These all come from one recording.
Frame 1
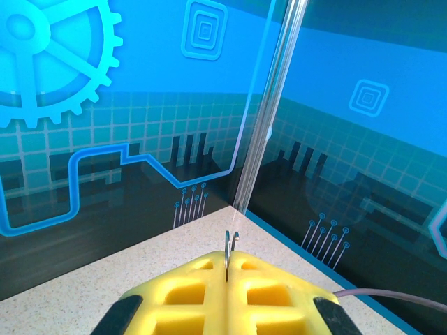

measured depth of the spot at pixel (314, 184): 784 mm
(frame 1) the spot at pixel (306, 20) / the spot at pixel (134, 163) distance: 567 mm
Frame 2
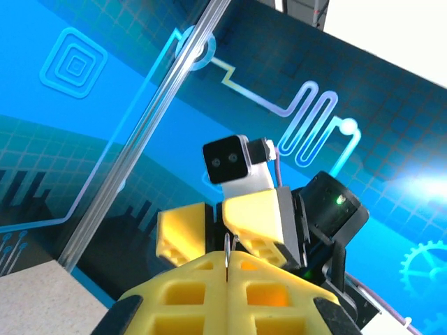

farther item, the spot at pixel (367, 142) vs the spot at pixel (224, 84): the spot at pixel (224, 84)
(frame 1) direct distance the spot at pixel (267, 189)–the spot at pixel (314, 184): 172 mm
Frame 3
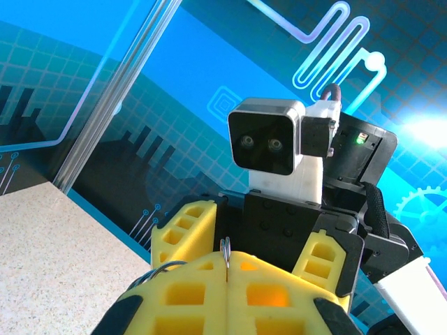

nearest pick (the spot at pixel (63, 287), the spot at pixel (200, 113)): the spot at pixel (63, 287)
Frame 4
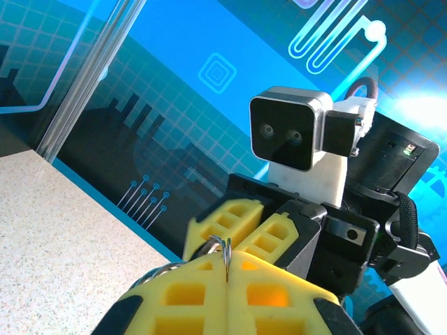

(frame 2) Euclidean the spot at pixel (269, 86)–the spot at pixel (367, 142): 277 mm
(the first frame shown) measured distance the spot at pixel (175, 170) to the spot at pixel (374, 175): 498 mm
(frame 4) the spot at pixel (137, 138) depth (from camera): 733 mm
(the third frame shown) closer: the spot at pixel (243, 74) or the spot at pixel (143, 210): the spot at pixel (243, 74)
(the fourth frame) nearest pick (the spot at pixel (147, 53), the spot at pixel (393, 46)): the spot at pixel (393, 46)
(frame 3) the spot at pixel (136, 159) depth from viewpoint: 761 mm
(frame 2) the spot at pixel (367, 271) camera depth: 628 mm
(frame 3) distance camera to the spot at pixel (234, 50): 646 mm
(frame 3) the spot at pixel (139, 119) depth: 734 mm
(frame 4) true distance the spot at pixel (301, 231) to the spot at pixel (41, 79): 666 mm
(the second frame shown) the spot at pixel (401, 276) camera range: 610 mm
